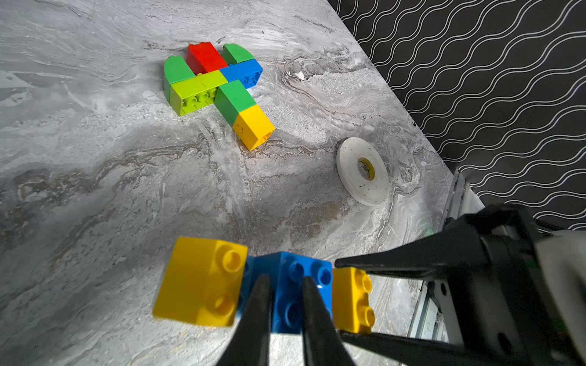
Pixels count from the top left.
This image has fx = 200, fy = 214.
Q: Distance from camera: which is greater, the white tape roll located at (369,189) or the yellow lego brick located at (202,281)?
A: white tape roll
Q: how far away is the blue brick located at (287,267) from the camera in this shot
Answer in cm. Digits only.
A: 9.6
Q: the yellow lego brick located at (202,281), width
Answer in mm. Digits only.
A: 36
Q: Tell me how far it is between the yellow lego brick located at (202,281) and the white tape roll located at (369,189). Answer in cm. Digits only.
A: 31.3
